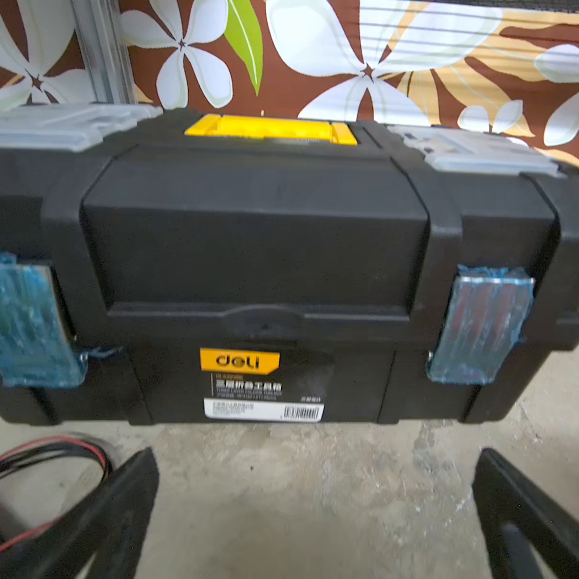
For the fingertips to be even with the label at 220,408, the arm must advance 10.7 cm.
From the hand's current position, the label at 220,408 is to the left.
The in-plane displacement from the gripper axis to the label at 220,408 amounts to 7.0 cm to the left and 9.0 cm down.
